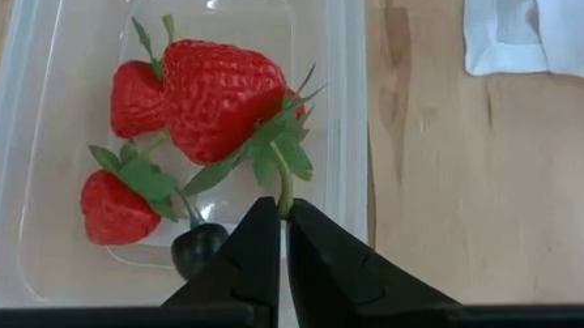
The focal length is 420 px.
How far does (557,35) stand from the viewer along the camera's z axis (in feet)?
0.62

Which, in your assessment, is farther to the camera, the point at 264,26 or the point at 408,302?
the point at 264,26

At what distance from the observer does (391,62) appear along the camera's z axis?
7.75 inches

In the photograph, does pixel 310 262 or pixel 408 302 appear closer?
pixel 408 302

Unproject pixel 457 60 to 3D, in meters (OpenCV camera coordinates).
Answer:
(0.074, -0.047, 0.198)

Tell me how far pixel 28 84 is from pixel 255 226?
4.39 inches

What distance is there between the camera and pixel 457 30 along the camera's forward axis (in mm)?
201

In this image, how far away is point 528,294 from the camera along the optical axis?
0.594 ft

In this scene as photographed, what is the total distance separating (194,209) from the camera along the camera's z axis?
0.540 ft

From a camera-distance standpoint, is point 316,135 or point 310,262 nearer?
point 310,262

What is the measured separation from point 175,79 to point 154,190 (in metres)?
0.05

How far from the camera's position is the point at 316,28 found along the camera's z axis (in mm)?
196

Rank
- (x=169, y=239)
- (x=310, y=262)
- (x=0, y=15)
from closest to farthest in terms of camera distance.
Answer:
1. (x=310, y=262)
2. (x=169, y=239)
3. (x=0, y=15)

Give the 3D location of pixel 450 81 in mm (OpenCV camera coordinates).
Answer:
(70, -37, 196)

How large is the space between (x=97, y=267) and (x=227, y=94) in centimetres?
10.5

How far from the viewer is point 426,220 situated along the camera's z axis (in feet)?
0.60

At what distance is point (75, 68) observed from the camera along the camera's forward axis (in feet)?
0.57

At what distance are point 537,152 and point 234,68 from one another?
142 millimetres

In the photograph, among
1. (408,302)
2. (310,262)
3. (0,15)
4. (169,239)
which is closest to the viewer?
(408,302)

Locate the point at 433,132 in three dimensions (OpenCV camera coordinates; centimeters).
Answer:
(6.1, -1.4, 19.1)

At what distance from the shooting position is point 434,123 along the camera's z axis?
0.628ft

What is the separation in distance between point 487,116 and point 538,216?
4.6cm

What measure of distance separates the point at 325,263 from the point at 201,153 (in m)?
0.06
